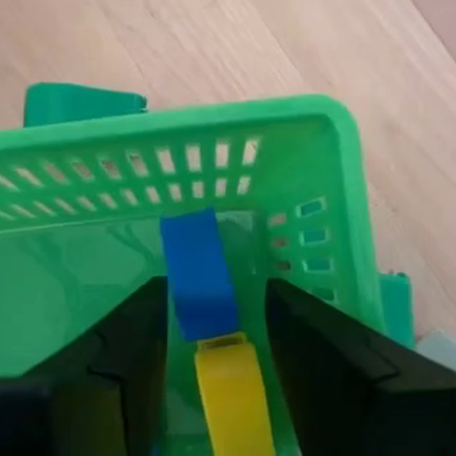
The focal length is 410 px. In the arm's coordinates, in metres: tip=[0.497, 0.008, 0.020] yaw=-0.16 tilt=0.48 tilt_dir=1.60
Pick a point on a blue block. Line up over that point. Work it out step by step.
Blue block: at (205, 309)
Spot straight below the gripper: (223, 299)
Gap right in the image ≈ -0.005 m
Gap up in the image ≈ -0.003 m
Image right, in the arm's axes = (cos(yaw), sin(yaw)) = (cos(-0.16), sin(-0.16)) = (0.987, -0.159)
Image up, in the arm's axes = (-sin(yaw), cos(yaw)) = (0.159, 0.987)
Move = gap right × image right + gap up × image up = -0.005 × (0.987, -0.159) + (-0.003) × (0.159, 0.987) = (-0.005, -0.002) m
Target = tip + move = (0.497, 0.008) + (-0.005, -0.002) = (0.492, 0.006) m
Length of the move = √((-0.005)² + (-0.002)²) = 0.005 m
Lined up already (within 0.02 m)? 0.005 < 0.02, so yes
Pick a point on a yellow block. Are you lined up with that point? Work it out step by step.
Yellow block: at (231, 386)
Spot straight below the gripper: (223, 299)
Gap right in the image ≈ 0.002 m
Gap up in the image ≈ -0.022 m
Image right, in the arm's axes = (cos(yaw), sin(yaw)) = (cos(-0.16), sin(-0.16)) = (0.987, -0.159)
Image up, in the arm's axes = (-sin(yaw), cos(yaw)) = (0.159, 0.987)
Move = gap right × image right + gap up × image up = 0.002 × (0.987, -0.159) + (-0.022) × (0.159, 0.987) = (-0.002, -0.022) m
Target = tip + move = (0.497, 0.008) + (-0.002, -0.022) = (0.495, -0.014) m
Length of the move = √((-0.002)² + (-0.022)²) = 0.022 m
Lined up (within 0.02 m)? 0.022 ≥ 0.02, so no
